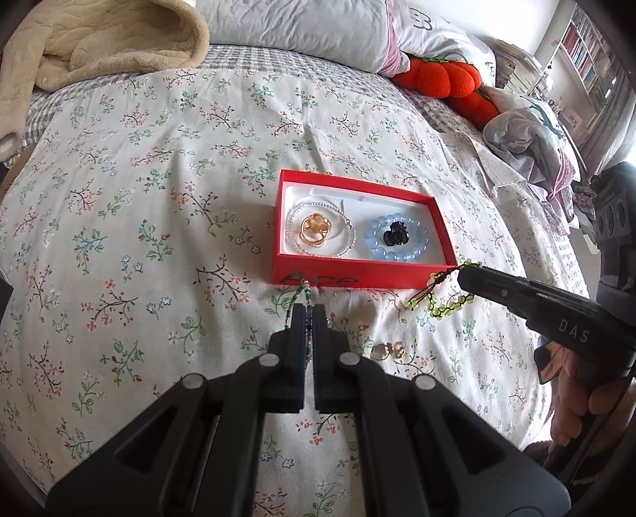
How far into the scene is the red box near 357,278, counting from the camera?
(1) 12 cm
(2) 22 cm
(2)
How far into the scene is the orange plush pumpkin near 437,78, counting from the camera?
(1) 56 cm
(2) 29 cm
(1)
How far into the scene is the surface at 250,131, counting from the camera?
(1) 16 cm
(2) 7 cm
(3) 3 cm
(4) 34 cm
(4)
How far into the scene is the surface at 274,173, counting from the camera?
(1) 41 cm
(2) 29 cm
(2)
